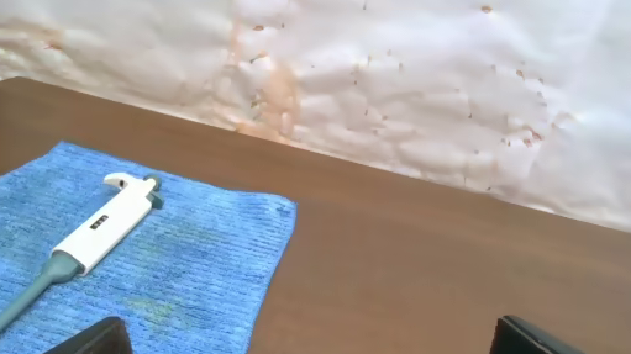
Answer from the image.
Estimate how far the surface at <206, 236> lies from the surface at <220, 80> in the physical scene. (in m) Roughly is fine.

roughly 0.29 m

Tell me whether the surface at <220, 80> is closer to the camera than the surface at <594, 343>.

no

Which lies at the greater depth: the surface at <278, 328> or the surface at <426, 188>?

the surface at <426, 188>

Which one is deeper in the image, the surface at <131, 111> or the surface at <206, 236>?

the surface at <131, 111>

